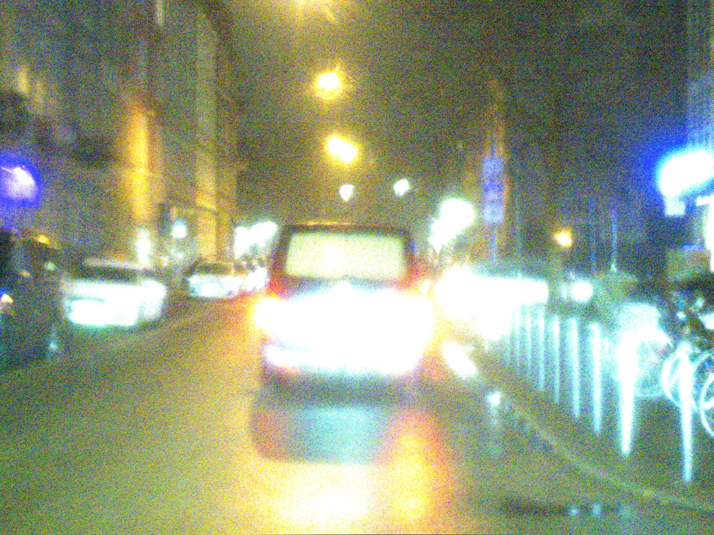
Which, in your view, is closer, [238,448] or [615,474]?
[615,474]

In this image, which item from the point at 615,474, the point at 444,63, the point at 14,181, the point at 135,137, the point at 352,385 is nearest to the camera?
the point at 615,474

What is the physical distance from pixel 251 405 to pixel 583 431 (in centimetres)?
373

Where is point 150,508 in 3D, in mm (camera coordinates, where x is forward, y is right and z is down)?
(9451, -1277, 1479)

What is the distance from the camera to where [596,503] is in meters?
9.74

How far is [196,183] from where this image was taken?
71534mm

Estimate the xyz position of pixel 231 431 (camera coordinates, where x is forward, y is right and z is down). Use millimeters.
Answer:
(13402, -1099, 1428)

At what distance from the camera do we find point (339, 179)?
53.8 ft

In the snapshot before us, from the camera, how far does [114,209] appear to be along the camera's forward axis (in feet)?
179

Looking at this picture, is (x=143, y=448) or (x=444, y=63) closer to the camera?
(x=143, y=448)

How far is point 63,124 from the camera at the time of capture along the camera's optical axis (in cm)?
4545

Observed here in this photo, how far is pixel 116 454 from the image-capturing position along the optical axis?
12.2m

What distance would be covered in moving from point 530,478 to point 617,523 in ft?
6.67

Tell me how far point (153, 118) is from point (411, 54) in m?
35.2

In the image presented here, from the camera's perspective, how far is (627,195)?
56621mm

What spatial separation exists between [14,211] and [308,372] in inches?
996

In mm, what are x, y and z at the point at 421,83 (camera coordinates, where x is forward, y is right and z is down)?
(29977, 1262, -3600)

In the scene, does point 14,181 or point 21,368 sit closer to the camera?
point 21,368

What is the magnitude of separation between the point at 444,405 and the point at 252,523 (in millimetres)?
7321

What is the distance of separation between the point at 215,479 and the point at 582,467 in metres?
2.76

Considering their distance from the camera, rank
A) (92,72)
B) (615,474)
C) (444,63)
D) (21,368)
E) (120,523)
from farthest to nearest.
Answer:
(92,72), (444,63), (21,368), (615,474), (120,523)

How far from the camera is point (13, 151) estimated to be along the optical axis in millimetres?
37363

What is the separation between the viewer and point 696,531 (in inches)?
344
